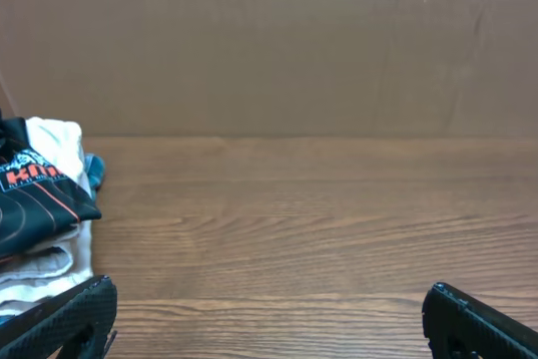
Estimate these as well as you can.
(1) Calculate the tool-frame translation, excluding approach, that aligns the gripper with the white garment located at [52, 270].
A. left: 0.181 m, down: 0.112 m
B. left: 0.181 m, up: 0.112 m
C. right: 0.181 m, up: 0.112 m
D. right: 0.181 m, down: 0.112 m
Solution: A
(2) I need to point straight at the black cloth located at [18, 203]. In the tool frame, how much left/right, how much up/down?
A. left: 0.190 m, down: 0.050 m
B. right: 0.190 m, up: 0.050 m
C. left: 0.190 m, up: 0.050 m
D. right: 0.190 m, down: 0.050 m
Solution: A
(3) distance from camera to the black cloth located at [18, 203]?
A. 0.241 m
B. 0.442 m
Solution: A
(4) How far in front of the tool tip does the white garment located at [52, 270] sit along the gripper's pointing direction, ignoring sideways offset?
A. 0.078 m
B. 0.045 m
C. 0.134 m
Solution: C
